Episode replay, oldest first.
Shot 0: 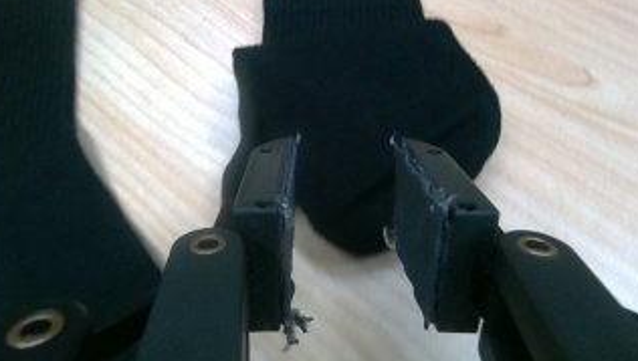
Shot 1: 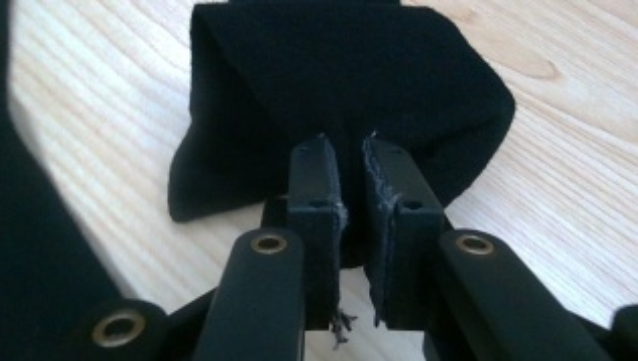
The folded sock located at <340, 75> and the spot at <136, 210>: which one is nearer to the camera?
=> The folded sock located at <340, 75> is in front.
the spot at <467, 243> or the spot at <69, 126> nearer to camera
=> The spot at <467, 243>, it seems.
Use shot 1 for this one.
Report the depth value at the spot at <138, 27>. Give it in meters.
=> It's roughly 0.170 meters from the lens.
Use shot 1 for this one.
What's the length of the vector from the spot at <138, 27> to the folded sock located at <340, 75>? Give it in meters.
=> 0.104 meters or so.
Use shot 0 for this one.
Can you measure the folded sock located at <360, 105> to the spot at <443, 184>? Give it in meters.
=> Estimated: 0.098 meters.
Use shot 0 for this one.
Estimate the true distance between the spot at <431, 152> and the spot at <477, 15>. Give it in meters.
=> Best guess: 0.138 meters.
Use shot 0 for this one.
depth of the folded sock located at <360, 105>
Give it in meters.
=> 0.175 meters, roughly.
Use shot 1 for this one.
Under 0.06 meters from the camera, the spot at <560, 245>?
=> No.
